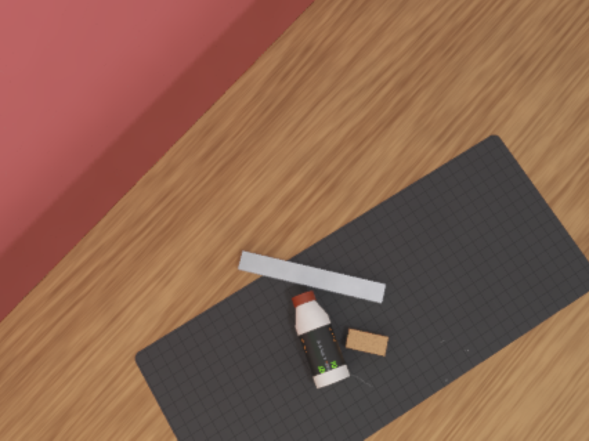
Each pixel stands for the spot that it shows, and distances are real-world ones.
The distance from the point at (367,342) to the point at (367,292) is 0.065 metres.
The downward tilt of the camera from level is 79 deg.
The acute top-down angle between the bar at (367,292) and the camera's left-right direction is 14 deg.
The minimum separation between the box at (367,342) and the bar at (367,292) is 0.042 metres.
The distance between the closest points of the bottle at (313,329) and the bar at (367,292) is 0.009 metres.
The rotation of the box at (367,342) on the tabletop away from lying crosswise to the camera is 13 deg.
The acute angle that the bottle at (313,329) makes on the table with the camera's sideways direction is 70 deg.
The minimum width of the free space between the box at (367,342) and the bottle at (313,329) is 0.008 metres.
